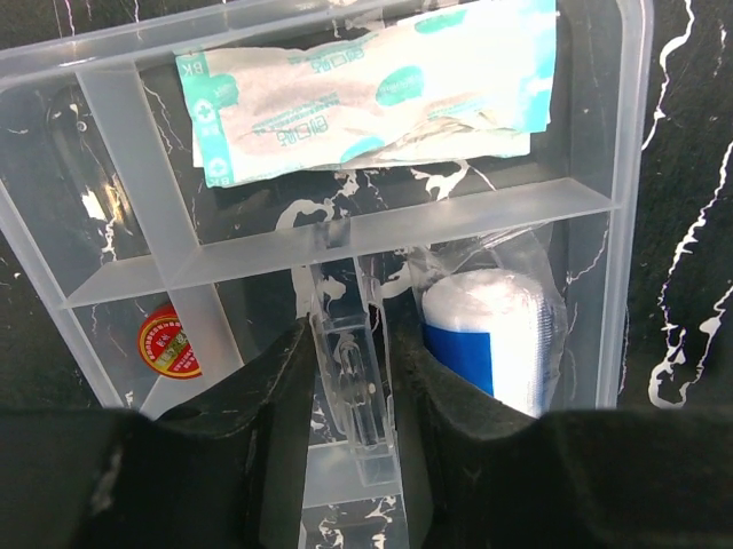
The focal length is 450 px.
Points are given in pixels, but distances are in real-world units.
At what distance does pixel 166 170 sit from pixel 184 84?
2.6 centimetres

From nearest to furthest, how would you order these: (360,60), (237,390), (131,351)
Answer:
(237,390), (360,60), (131,351)

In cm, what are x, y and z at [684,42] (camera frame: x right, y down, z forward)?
(8.7, -6.2, 11.8)

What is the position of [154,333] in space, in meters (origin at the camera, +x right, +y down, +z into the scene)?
(-0.065, 0.018, 0.144)

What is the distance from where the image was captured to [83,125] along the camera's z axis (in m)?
0.122

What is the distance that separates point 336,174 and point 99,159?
0.068m

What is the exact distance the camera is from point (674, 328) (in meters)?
0.159

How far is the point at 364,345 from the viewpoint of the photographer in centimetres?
14.8

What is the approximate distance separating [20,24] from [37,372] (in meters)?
0.112

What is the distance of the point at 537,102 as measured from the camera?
0.381 feet

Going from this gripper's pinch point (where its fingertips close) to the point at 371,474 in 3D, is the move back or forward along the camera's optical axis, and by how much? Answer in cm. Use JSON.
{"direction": "forward", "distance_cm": 2.8}

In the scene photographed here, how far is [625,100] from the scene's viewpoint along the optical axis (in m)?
0.121

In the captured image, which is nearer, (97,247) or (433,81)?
(433,81)

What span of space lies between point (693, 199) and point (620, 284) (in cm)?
3.3

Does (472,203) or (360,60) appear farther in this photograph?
(472,203)

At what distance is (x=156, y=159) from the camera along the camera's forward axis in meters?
0.125

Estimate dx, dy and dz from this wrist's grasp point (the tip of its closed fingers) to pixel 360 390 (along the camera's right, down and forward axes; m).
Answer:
(0.003, 0.020, 0.007)

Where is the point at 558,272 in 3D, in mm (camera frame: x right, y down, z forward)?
(66, -2, 147)

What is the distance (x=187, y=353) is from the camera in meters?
0.149

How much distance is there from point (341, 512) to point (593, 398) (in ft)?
0.379

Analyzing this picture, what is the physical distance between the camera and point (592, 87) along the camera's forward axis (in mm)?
122

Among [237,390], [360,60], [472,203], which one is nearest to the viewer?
[237,390]

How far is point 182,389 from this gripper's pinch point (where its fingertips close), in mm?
65

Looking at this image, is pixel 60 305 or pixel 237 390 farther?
pixel 60 305

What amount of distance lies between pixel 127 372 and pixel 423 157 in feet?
0.418

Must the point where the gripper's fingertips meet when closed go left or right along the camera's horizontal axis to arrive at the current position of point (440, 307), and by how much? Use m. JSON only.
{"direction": "right", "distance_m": 0.025}

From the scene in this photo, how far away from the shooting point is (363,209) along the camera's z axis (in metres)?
0.135
